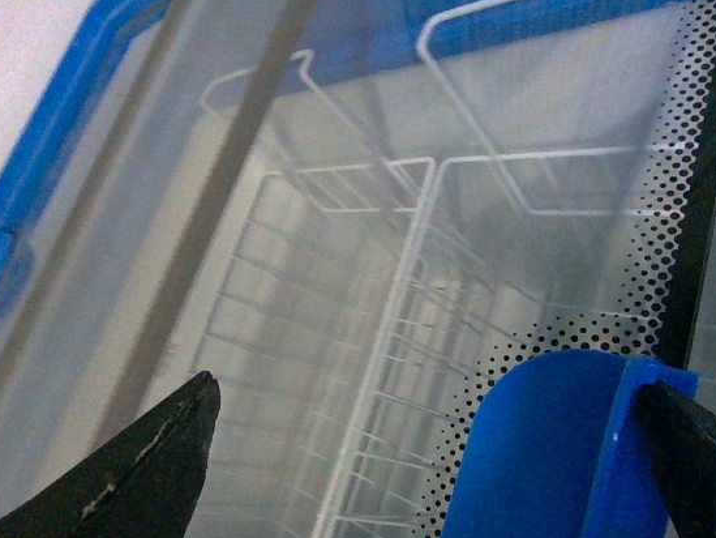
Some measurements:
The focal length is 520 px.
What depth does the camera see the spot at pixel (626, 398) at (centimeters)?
Roughly 9.0cm from the viewpoint.

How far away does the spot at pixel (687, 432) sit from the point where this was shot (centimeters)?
Somewhere near 8.1cm.

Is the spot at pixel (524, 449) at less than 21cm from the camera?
yes

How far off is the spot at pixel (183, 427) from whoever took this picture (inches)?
The spot at pixel (183, 427) sits about 3.3in away.

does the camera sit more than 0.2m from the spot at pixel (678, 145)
no

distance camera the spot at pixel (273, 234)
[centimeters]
Somewhere near 53.8cm.

